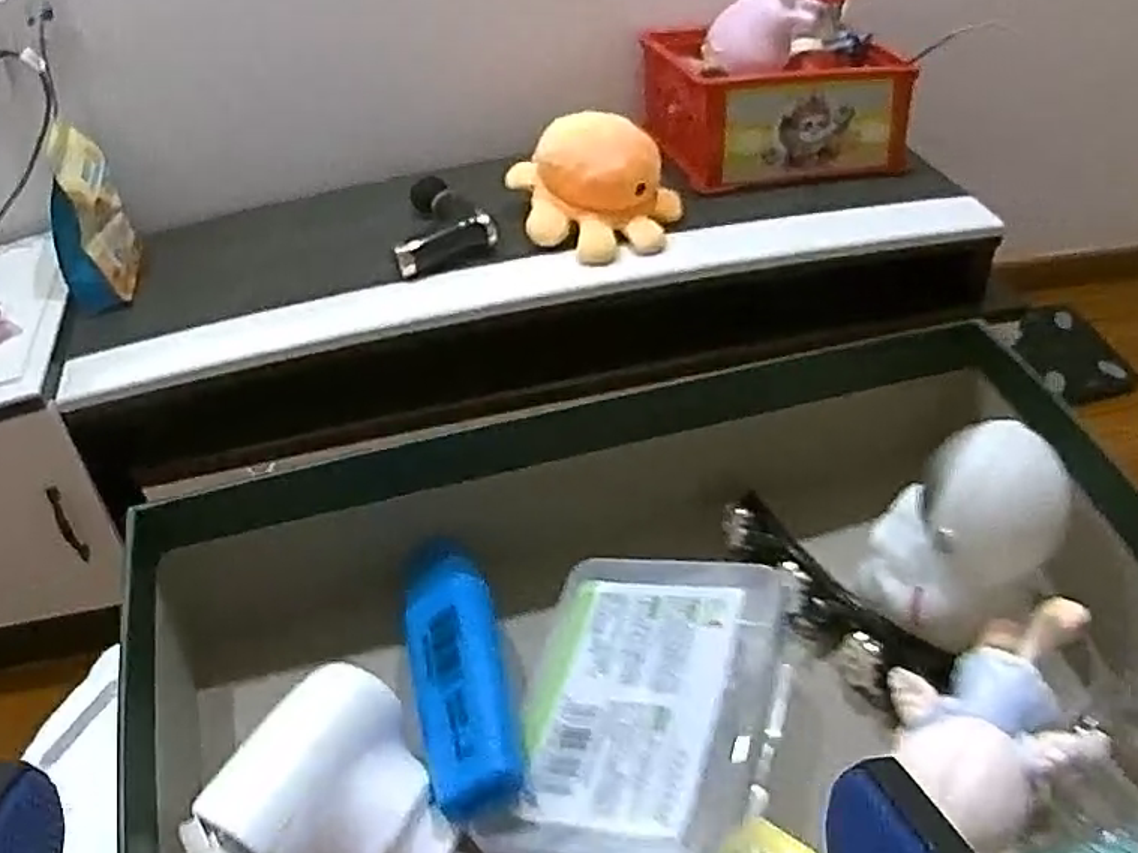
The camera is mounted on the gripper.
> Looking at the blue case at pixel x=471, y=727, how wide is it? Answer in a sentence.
The width of the blue case at pixel x=471, y=727 is 2.4 centimeters.
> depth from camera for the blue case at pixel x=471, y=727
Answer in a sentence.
From where the picture was taken, the blue case at pixel x=471, y=727 is about 20.6 centimeters away.
